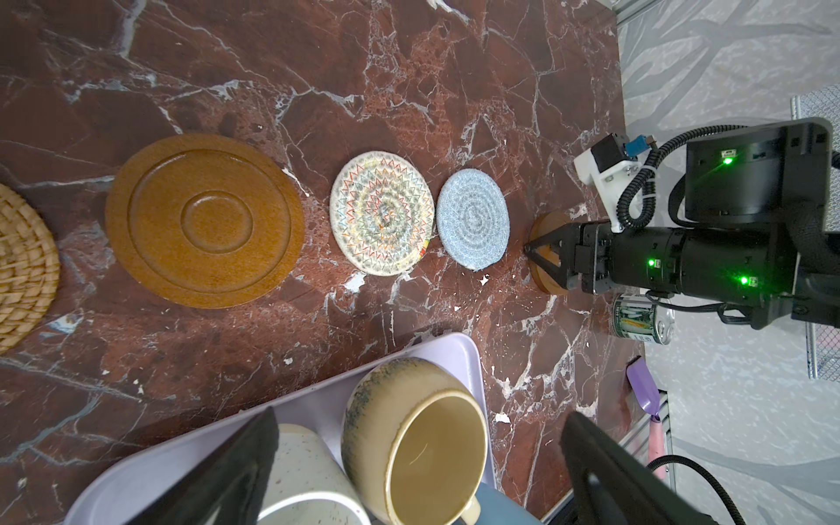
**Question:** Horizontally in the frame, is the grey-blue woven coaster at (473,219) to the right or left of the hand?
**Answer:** right

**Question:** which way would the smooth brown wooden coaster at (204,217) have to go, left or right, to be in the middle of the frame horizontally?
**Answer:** right

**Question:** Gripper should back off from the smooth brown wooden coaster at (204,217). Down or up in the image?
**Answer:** down

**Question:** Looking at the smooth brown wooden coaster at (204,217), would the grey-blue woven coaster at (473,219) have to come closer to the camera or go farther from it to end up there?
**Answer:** closer

